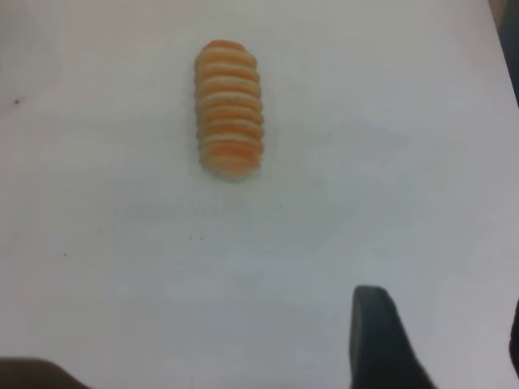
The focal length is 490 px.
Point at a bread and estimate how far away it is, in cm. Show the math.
Pixel: (229, 107)
Opposite edges: (197, 111), (262, 108)
Size in the image = √((262 − 197)² + (111 − 108)²) = 65 px
Actual size ≈ 6.3 cm
Distance = focal length × actual size / size in the image = 490 × 6.3 / 65 = 47.5 cm
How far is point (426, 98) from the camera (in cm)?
52.9
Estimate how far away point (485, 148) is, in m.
0.51
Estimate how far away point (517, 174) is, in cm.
49.5
